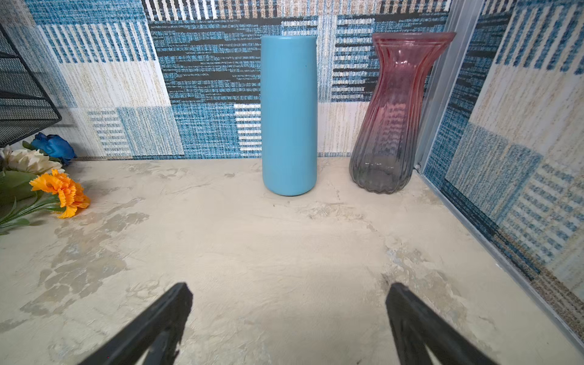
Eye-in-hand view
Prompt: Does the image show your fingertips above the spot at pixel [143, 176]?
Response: no

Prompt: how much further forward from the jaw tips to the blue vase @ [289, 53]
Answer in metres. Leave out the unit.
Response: 0.23

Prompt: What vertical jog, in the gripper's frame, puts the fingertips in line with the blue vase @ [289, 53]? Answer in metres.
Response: up by 0.10

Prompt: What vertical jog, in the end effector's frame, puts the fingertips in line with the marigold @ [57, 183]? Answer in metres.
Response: down by 0.06

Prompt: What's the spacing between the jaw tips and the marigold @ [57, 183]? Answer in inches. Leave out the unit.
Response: 16

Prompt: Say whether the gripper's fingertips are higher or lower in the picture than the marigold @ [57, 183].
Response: lower

